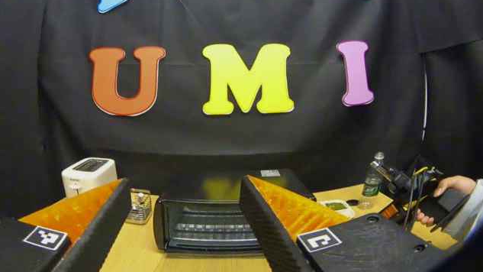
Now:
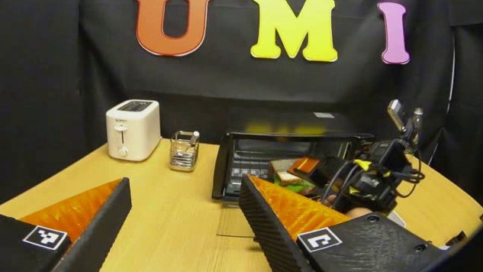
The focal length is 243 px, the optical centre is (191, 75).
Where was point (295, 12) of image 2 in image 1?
[248, 65]
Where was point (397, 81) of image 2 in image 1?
[361, 121]
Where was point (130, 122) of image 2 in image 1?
[83, 181]
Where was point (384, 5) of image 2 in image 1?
[343, 46]
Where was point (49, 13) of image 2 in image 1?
[10, 72]
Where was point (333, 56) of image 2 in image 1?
[289, 107]
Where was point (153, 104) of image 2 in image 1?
[109, 162]
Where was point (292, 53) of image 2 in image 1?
[246, 108]
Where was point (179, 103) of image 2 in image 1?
[136, 159]
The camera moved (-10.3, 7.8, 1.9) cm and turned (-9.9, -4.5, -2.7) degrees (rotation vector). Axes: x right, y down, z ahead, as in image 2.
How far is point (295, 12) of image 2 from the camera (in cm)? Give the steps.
Match in image 1: (248, 65)
Lens distortion: too large to triangulate
Estimated depth ≈ 79.8 cm
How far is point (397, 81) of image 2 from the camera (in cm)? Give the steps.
Match in image 1: (361, 121)
Lens distortion: too large to triangulate
Estimated depth ≈ 70.7 cm
